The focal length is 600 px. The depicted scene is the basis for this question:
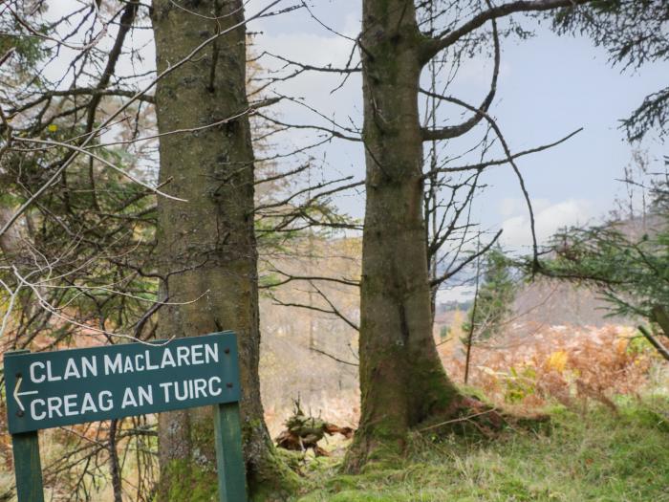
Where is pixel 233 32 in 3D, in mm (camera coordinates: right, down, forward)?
(-710, -1540, 4238)

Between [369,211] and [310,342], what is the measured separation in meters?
15.7

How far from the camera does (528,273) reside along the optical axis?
5.31 metres

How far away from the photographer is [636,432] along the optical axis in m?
4.53

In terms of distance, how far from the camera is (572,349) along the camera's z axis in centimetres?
884

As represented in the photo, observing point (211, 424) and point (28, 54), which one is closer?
point (211, 424)

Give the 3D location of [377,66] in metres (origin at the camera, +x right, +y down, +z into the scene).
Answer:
(0.36, -1.51, 4.95)

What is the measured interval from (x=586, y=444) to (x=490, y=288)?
8043mm

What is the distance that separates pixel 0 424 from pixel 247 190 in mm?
4591

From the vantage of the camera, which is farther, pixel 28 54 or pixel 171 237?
pixel 28 54

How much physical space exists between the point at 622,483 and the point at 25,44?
246 inches

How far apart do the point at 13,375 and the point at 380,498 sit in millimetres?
1971

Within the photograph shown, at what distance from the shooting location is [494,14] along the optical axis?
4707 mm

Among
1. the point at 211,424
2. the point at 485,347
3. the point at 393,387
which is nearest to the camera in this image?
the point at 211,424

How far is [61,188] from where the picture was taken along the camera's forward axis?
464 centimetres

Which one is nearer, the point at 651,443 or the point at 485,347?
the point at 651,443

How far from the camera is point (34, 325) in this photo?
529 centimetres

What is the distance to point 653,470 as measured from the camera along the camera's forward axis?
3.86 m

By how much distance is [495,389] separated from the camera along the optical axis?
694cm

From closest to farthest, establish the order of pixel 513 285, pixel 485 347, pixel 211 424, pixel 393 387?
pixel 211 424, pixel 393 387, pixel 513 285, pixel 485 347

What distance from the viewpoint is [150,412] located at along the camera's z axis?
2.66 metres

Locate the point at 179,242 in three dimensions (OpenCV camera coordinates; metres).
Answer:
(-1.03, -0.06, 3.99)

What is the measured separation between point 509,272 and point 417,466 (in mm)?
2293
